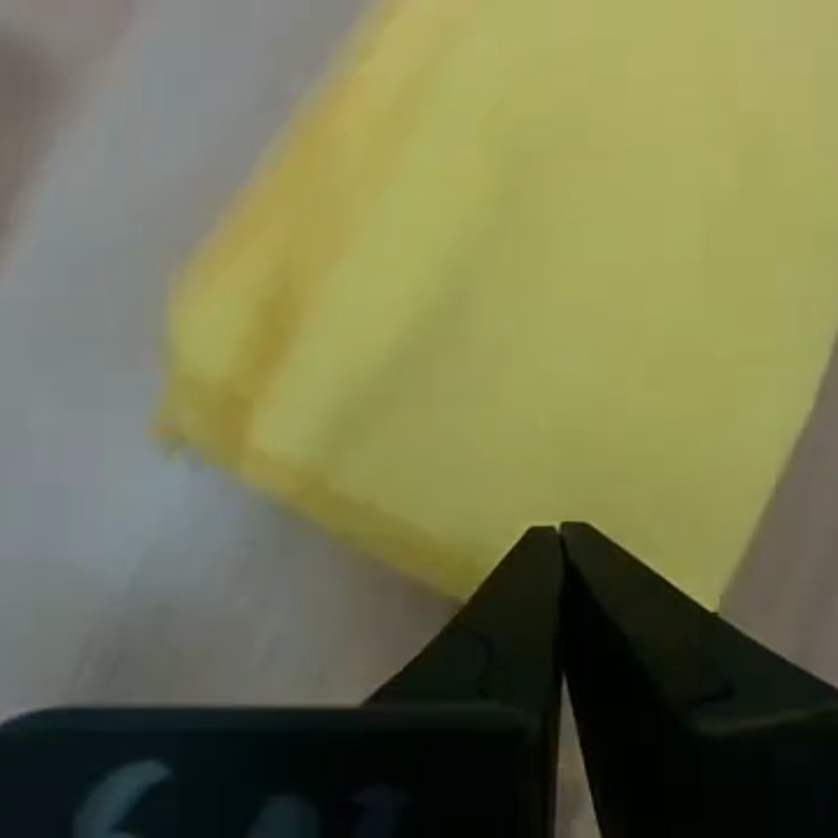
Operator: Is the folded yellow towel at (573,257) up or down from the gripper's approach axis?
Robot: Shift up.
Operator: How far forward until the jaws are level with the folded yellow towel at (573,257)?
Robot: Looks like 40 millimeters.
